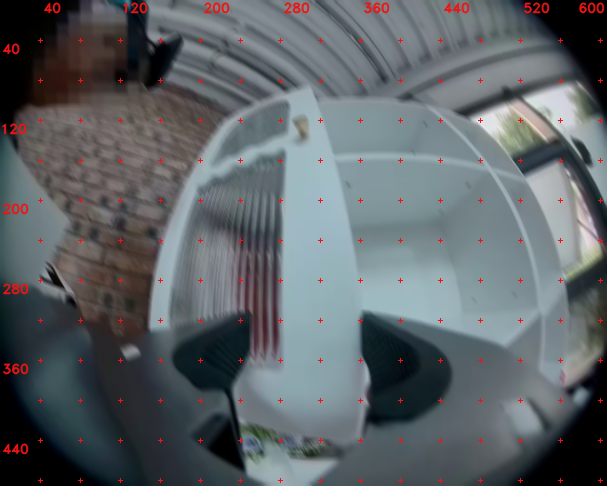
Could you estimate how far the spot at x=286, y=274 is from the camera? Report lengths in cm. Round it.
8 centimeters.
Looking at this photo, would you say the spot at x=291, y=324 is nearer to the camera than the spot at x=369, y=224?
Yes.
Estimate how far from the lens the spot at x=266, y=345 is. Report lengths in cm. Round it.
8 centimeters.
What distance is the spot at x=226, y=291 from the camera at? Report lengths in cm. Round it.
10 centimeters.
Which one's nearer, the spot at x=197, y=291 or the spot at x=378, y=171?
The spot at x=197, y=291.
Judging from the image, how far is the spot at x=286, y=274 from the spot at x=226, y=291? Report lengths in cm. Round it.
6 centimeters.
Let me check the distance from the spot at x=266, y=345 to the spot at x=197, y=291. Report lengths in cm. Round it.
8 centimeters.
